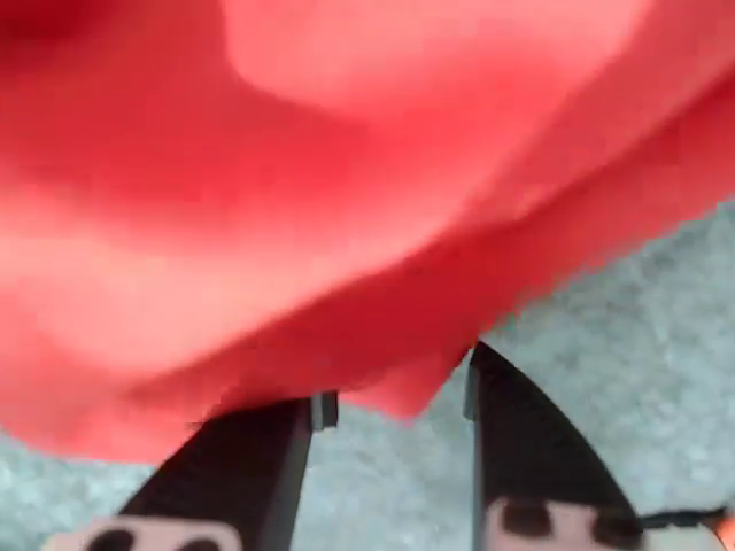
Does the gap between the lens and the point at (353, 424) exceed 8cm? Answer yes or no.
Yes
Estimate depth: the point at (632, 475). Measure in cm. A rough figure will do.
18
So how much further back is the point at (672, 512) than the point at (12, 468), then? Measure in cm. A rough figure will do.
6
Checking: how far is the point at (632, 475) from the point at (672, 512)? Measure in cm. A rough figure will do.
4
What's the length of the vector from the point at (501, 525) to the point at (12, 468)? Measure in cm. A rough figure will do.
13
